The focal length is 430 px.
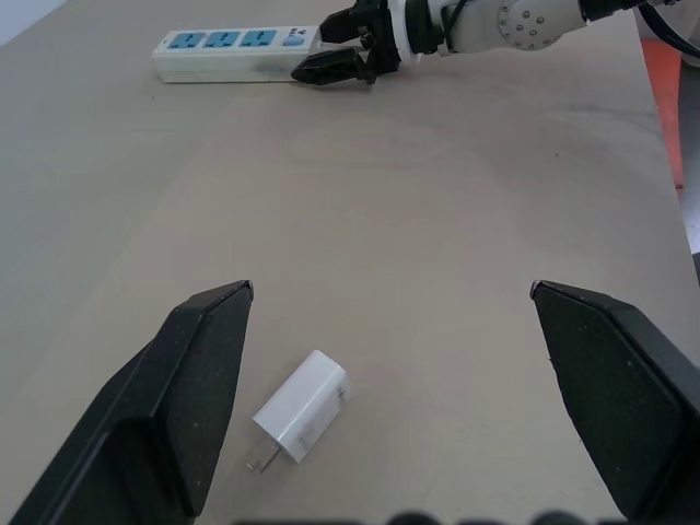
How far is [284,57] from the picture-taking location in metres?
0.431

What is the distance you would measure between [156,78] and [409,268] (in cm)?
39.2

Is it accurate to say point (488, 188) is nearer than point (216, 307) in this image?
No

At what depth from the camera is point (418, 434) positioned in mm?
223

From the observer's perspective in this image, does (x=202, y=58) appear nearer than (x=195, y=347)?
No

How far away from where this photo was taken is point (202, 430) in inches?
2.82

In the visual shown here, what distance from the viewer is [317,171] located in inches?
14.18

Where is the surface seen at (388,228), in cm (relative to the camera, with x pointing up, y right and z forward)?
(2.6, 2.8, 31.3)

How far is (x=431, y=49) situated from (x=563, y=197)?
186mm

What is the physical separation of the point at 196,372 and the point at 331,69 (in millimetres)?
397

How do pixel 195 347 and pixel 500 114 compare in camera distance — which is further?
pixel 500 114

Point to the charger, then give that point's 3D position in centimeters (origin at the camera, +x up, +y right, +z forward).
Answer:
(302, 410), at (-6.8, -2.2, 19.9)

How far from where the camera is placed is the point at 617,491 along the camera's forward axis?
0.071 m

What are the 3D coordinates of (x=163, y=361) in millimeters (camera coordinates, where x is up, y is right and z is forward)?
(-15, -28, 65)

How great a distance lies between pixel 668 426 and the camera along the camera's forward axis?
2.37 inches

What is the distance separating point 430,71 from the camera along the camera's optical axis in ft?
1.399

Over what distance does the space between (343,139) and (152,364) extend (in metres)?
0.341

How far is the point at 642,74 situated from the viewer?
38.7 centimetres
